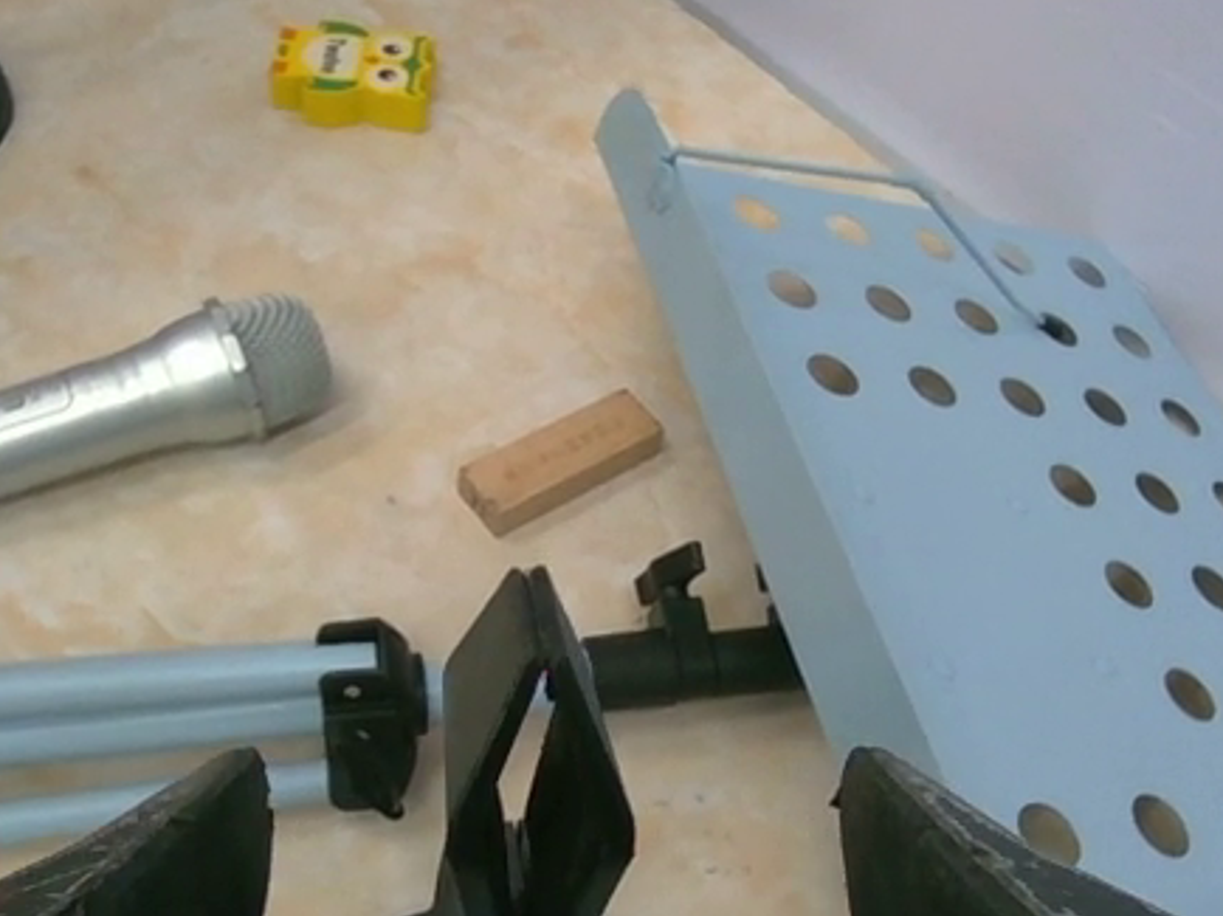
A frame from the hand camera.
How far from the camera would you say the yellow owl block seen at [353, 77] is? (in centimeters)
approximately 53.4 centimeters
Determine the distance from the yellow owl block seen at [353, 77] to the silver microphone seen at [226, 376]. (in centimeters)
approximately 20.0 centimeters
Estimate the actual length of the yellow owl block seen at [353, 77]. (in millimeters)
approximately 71 millimeters
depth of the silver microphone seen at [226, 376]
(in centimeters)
approximately 41.0 centimeters
